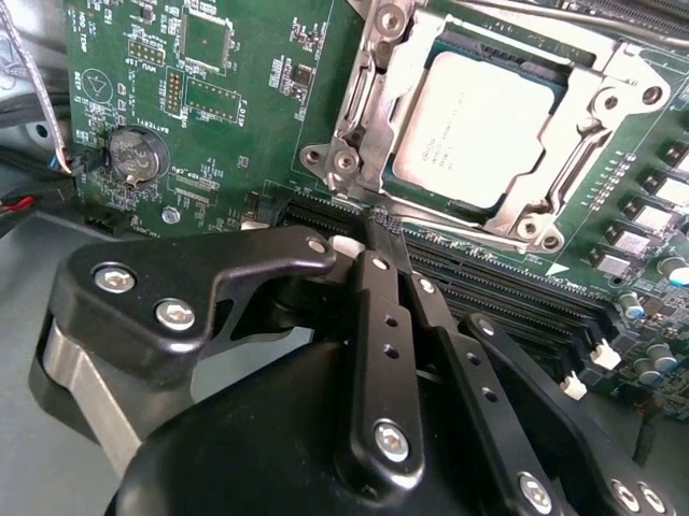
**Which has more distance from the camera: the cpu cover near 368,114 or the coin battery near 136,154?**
the coin battery

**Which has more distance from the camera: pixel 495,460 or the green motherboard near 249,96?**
the green motherboard near 249,96

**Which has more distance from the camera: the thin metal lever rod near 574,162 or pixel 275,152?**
pixel 275,152

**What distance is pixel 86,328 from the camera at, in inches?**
around 2.8 in

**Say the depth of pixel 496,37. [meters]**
around 0.121 m

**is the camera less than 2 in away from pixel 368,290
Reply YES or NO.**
NO

